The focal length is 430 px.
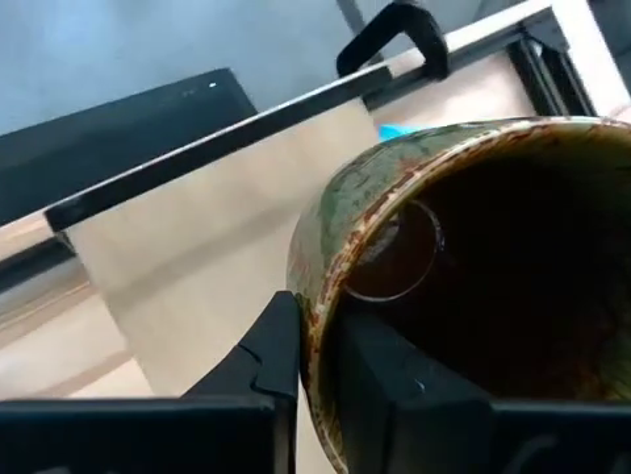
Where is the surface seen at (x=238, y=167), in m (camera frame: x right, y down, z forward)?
(-0.045, -0.040, 0.243)

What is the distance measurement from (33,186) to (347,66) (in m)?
0.49

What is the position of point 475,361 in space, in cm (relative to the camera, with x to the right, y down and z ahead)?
(5.4, 4.2, 14.7)

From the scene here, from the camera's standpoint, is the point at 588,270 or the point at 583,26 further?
the point at 583,26

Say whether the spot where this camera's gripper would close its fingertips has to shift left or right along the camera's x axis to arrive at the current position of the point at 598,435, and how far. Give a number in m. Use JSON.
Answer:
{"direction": "right", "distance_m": 0.023}

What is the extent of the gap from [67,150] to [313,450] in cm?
61.1

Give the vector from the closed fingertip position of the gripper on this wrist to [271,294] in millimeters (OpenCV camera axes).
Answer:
(-27, 13, 135)

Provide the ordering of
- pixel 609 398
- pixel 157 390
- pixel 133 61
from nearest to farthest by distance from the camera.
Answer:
pixel 609 398 → pixel 157 390 → pixel 133 61

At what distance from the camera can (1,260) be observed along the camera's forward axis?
0.979ft

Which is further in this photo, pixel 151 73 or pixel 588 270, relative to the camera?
pixel 151 73

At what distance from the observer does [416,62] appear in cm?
47.0

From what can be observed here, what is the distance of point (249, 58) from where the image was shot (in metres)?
1.31

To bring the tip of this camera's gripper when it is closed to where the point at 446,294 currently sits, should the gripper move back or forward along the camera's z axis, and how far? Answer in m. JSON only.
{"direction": "forward", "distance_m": 0.061}

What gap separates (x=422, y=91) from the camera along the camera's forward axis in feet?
1.59

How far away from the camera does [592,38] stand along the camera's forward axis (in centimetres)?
62.0

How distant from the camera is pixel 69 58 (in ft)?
3.58

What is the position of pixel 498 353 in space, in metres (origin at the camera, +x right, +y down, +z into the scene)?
(0.061, 0.039, 0.146)

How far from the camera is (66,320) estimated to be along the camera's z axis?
321mm

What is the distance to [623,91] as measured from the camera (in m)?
0.64

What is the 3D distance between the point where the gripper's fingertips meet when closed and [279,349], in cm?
3.8

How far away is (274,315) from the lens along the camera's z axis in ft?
0.29

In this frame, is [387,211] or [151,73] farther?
[151,73]

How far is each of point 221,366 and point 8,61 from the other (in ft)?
4.33

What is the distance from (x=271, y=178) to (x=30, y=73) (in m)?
1.14

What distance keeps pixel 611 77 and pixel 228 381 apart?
75.0 cm

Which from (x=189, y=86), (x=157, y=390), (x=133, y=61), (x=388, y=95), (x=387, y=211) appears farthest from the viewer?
(x=133, y=61)

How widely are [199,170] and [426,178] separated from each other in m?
0.17
